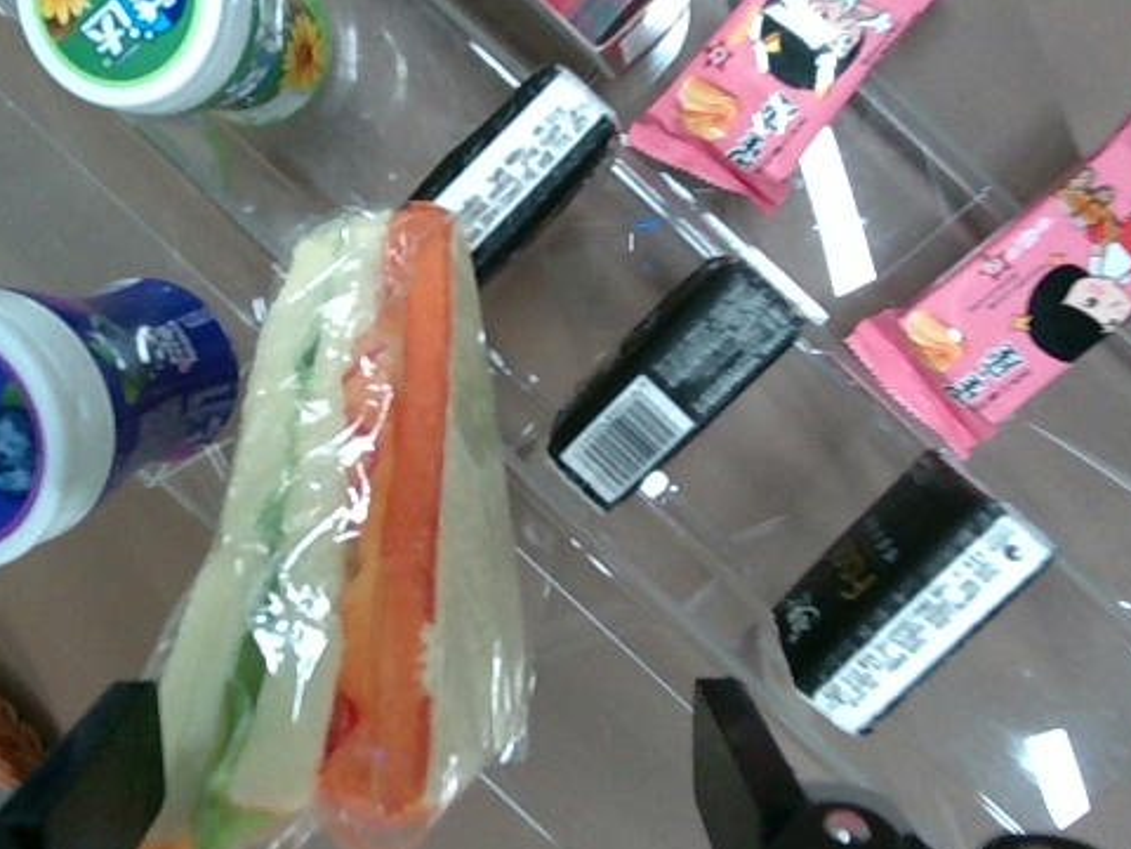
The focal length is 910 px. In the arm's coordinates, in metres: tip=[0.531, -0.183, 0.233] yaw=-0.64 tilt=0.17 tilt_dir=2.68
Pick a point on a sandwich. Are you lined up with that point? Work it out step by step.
Sandwich: at (366, 541)
Where the gripper would land: (436, 688)
Error right in the image ≈ -0.015 m
Error up in the image ≈ 0.021 m
Image right, in the arm's axes = (cos(yaw), sin(yaw)) = (cos(-0.64), sin(-0.64)) = (0.802, -0.597)
Image up, in the arm's axes = (-sin(yaw), cos(yaw)) = (0.597, 0.802)
Move = error right × image right + error up × image up = -0.015 × (0.802, -0.597) + 0.021 × (0.597, 0.802) = (0.001, 0.026) m
Target = tip + move = (0.531, -0.183) + (0.001, 0.026) = (0.532, -0.157) m
Distance to move = √(0.001² + 0.026²) = 0.026 m
Lined up (within 0.02 m)? 0.026 ≥ 0.02, so no
